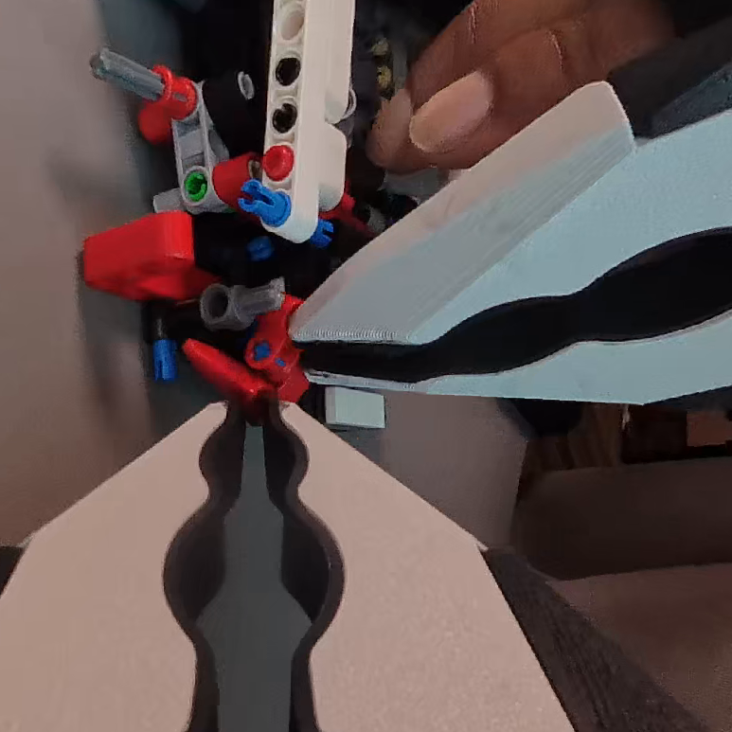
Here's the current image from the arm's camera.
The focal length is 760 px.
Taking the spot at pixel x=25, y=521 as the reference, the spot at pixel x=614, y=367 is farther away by 27 mm.
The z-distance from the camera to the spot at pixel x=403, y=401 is 270 mm.
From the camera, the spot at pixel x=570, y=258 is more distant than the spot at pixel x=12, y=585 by 44 mm.
